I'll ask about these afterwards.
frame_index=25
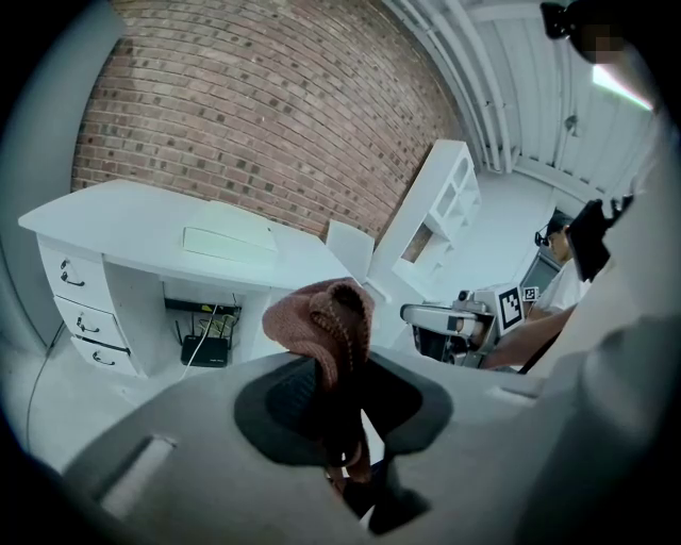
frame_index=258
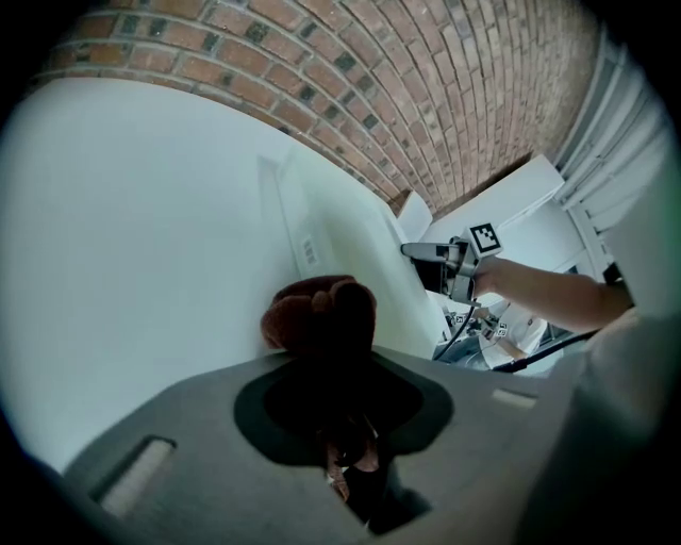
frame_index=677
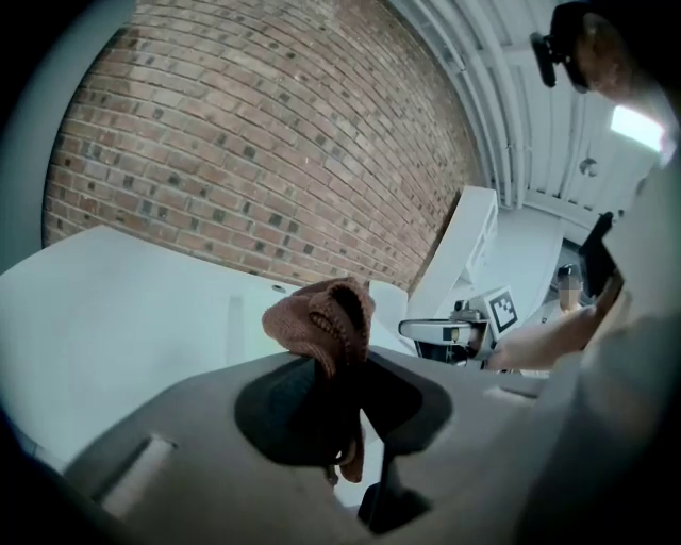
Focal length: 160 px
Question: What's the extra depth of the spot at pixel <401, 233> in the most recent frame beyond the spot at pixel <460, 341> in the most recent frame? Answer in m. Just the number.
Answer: 0.766

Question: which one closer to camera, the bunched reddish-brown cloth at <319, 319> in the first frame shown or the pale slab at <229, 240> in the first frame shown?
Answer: bunched reddish-brown cloth

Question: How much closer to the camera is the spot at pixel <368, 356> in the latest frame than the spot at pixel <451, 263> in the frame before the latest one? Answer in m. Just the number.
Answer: 0.179

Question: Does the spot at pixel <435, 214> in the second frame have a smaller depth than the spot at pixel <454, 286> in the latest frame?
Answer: Yes.

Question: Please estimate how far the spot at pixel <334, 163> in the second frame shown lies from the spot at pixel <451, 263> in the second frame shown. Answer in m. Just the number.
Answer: 0.471

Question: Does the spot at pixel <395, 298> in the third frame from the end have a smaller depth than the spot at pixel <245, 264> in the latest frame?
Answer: No.

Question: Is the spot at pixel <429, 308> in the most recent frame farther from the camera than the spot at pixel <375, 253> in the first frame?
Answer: No.

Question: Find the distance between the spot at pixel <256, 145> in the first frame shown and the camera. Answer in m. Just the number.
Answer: 0.634

